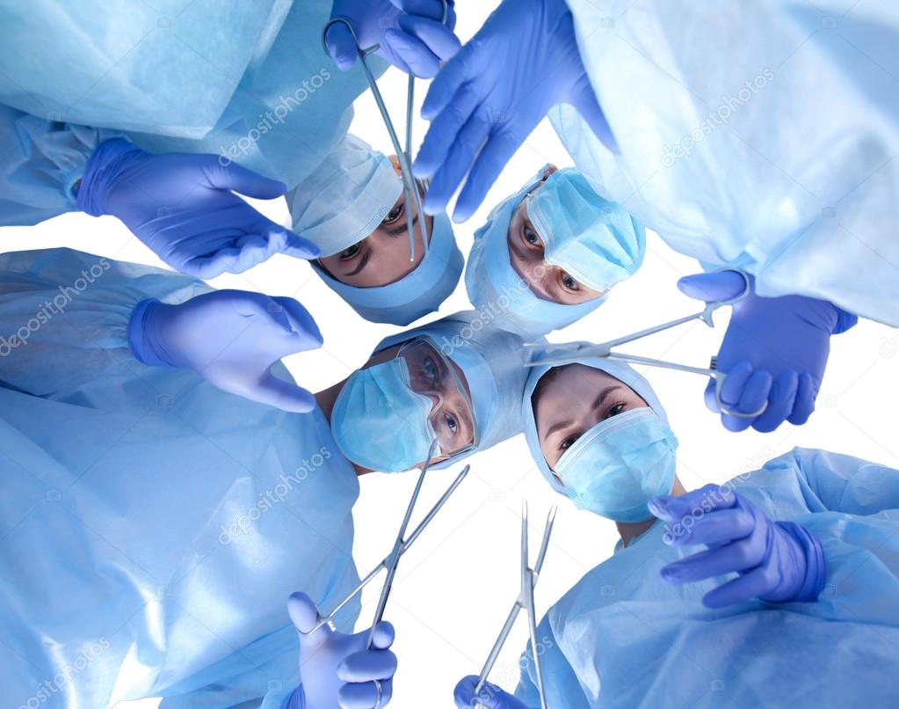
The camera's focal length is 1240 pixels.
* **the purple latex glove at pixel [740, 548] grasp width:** 3.4 inches.
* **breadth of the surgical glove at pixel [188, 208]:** 4.0 inches.
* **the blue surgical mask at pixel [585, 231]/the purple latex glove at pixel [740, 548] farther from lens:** The blue surgical mask.
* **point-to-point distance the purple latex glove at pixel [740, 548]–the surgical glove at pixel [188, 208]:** 21.7 inches.
